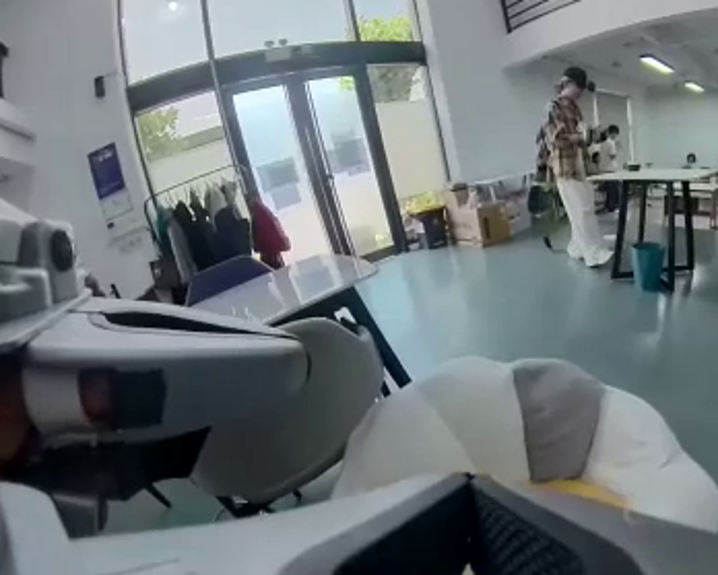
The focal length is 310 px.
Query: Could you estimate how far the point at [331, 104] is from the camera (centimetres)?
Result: 350
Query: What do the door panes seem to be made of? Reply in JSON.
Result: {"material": "glass"}
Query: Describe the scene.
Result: This is a bright indoor space with a shiny greenish-blue floor, tall windows and a rack of hanging clothes. A person in a plaid shirt and cap stands by a high table on the right. Parts of a white robot or gripper fill the lower left, near a chair and a puffy white and grey seat.
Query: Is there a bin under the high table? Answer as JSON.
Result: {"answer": "yes"}
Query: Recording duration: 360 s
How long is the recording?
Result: The recording lasts 360 s.
